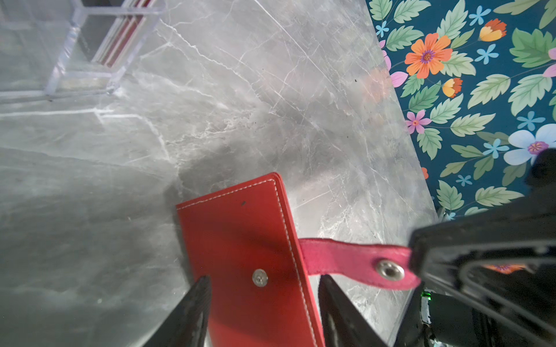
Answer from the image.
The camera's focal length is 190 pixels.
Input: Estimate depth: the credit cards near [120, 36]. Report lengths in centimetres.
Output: 9.8 centimeters
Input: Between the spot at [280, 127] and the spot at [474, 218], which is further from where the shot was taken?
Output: The spot at [280, 127]
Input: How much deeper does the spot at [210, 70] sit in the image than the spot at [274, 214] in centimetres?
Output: 8.4 centimeters
